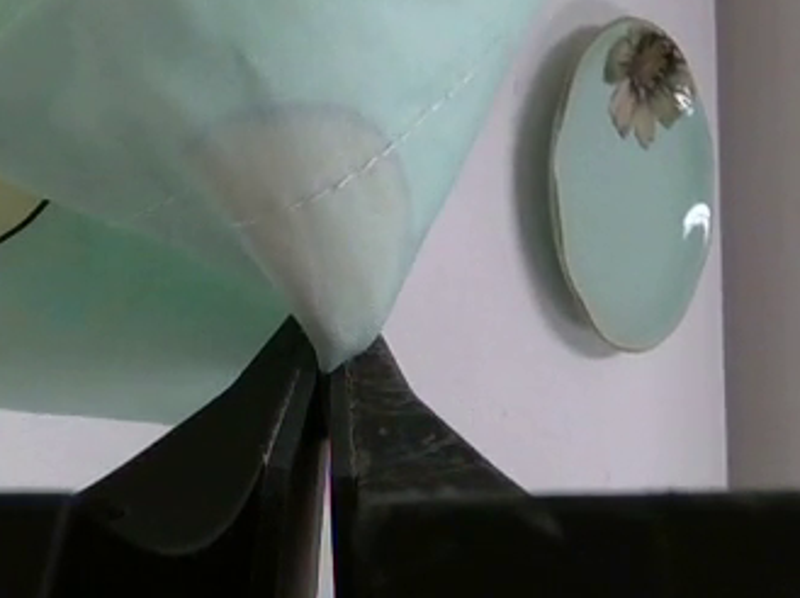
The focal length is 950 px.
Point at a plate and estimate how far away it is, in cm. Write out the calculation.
Position in the image: (631, 142)
Endpoints: (633, 18), (633, 348)
Apparent size = 348 - 18 = 330 px
Physical size ≈ 19.8 cm
Depth = focal length × physical size / apparent size = 950 × 19.8 / 330 = 57.0 cm
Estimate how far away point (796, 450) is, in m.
0.74
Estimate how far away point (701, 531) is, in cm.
3.3
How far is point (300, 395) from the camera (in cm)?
10.9
